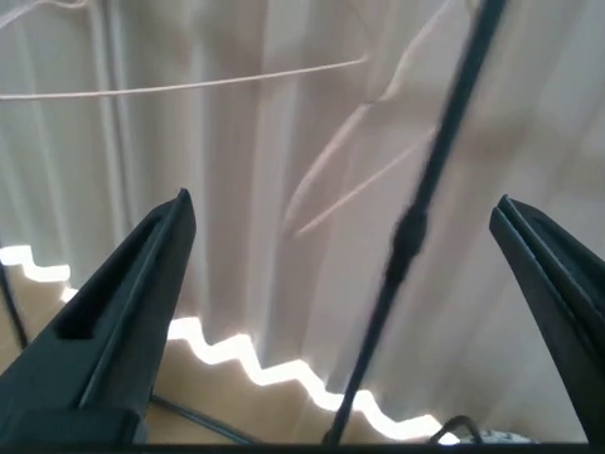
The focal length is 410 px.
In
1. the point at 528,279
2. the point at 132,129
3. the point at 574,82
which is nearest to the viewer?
the point at 528,279

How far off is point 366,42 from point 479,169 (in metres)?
0.304

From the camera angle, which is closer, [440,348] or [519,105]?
[519,105]

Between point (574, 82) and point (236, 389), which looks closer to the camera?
point (574, 82)

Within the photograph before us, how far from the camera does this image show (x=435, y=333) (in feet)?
3.320

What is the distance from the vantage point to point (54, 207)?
1.118 metres

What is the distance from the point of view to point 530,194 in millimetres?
741

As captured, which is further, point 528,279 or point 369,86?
point 369,86

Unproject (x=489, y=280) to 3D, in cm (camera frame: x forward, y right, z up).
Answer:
(87.9, 40.7, -11.7)

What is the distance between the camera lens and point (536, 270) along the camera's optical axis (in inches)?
7.40

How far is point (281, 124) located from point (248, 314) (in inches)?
22.50

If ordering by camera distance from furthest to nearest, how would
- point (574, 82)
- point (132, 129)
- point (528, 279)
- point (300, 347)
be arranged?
point (300, 347)
point (132, 129)
point (574, 82)
point (528, 279)

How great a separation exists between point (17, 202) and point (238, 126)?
713 mm

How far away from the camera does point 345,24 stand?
2.139ft

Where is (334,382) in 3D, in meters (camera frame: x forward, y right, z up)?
(1.113, 0.088, -0.424)

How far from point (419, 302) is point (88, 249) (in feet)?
2.873

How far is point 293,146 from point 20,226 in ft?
2.771

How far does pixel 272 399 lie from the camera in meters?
1.067

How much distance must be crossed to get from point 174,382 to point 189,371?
0.153 ft

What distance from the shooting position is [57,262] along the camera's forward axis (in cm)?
125.0

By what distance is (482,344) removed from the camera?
39.20 inches

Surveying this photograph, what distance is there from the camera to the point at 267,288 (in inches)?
41.78

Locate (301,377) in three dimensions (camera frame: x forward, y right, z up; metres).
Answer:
(1.117, -0.001, -0.411)
